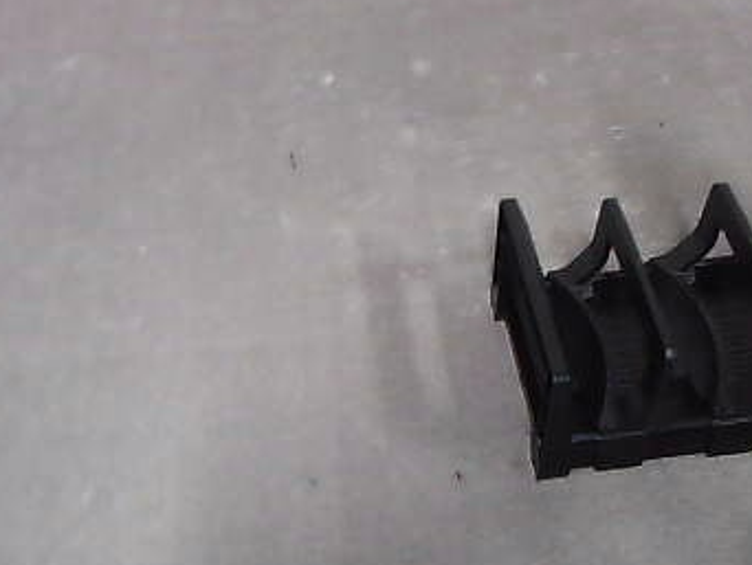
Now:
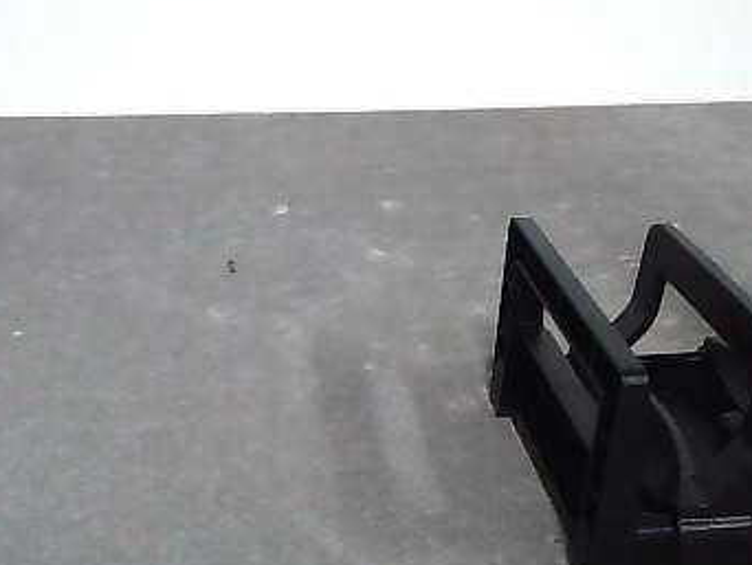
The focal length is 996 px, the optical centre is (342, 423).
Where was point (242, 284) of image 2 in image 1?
[303, 182]
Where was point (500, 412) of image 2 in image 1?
[497, 318]
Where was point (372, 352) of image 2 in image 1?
[406, 257]
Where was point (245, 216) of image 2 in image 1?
[299, 92]
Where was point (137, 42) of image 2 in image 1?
out of view
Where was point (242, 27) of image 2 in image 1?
out of view
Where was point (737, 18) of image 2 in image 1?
out of view
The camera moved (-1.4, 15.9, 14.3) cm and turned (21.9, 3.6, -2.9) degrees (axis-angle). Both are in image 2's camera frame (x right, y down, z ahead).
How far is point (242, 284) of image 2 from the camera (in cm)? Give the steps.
In image 1: (303, 182)
Lens distortion: small
Corrected for the turn = (303, 182) rotated by (-21.9, -3.6, 2.9) degrees = (243, 565)
Disparity in y = 565 - 284 = 281 px
Pixels from centre = 565 - 423 = 142 px
Depth = (focal length * move down - pixels from centre * move ahead) / disparity = (996 * 15.9 - 142 * 14.3) / 281 = (15836.4 - 2030.6) / 281 = 13805.8 / 281 = 49.1 cm
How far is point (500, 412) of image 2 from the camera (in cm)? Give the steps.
In image 1: (497, 318)
Lens distortion: small
Corrected for the turn = (497, 318) rotated by (-21.9, -3.6, 2.9) degrees = (432, 712)
Disparity in y = 712 - 412 = 300 px
Pixels from centre = 712 - 423 = 289 px
Depth = (focal length * move down - pixels from centre * move ahead) / disparity = (996 * 15.9 - 289 * 14.3) / 300 = (15836.4 - 4132.7) / 300 = 11703.7 / 300 = 39.0 cm
